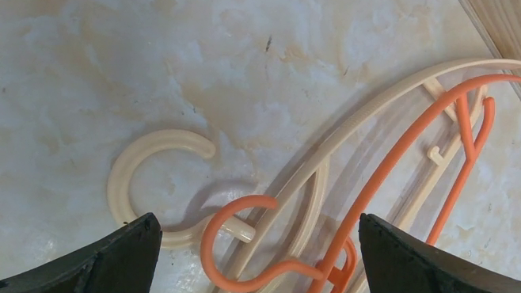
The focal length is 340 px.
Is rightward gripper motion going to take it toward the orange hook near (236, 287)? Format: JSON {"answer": false}
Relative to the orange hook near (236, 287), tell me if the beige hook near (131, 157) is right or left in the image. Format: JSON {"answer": "left"}
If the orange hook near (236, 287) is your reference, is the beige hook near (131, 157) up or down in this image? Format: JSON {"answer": "up"}
